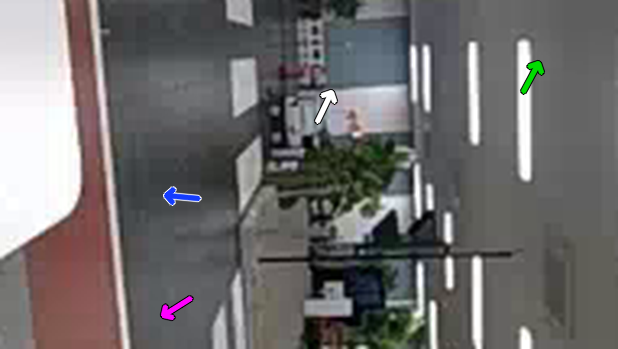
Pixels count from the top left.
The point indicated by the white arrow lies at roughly 16.43 m from the camera.
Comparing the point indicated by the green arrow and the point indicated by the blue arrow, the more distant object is the point indicated by the green arrow.
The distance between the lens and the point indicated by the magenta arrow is 3.96 m.
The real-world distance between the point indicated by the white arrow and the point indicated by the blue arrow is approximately 12.48 m.
